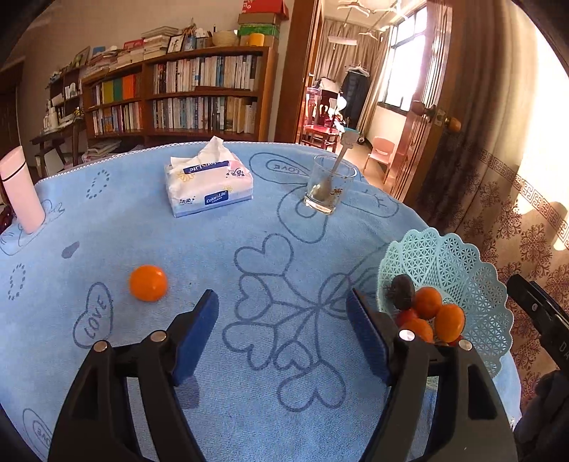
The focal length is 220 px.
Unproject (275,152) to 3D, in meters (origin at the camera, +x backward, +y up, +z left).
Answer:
(-0.447, 0.176, 0.016)

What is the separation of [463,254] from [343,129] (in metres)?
3.366

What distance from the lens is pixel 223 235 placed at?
0.272 meters

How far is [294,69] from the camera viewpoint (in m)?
1.017

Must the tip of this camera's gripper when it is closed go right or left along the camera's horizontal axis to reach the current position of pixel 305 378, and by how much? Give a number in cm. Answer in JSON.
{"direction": "right", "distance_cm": 2.1}

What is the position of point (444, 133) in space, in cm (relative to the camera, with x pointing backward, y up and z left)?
(-70.3, 45.6, -73.0)

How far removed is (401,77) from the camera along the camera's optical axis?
8.709ft

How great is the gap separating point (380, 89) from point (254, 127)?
149.38 inches

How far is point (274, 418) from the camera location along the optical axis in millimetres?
132

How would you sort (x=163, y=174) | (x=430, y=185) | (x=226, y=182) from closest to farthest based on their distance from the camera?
(x=226, y=182) < (x=163, y=174) < (x=430, y=185)

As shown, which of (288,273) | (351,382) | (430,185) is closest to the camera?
(351,382)

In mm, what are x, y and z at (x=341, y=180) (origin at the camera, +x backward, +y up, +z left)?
(-306, 79, -86)

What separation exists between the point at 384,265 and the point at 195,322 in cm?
19.7

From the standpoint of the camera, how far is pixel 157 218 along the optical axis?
0.277 meters

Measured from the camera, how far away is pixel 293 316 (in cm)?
20.8

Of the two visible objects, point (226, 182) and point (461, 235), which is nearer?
point (226, 182)

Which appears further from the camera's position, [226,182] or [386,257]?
[226,182]

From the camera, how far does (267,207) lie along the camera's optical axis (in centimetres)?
32.9

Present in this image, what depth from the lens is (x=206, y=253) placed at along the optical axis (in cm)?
24.8

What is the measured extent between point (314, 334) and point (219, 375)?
0.097m

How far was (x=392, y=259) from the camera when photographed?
233mm

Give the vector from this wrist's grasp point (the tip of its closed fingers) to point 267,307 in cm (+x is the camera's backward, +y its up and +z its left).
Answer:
(-8.1, -3.9, 1.4)

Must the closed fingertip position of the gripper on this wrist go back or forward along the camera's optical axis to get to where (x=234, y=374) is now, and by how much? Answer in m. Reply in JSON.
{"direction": "forward", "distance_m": 0.027}

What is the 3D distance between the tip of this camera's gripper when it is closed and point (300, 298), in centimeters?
10.1

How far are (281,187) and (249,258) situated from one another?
0.581ft

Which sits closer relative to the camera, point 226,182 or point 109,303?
point 109,303

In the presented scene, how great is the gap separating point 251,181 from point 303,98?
1160 millimetres
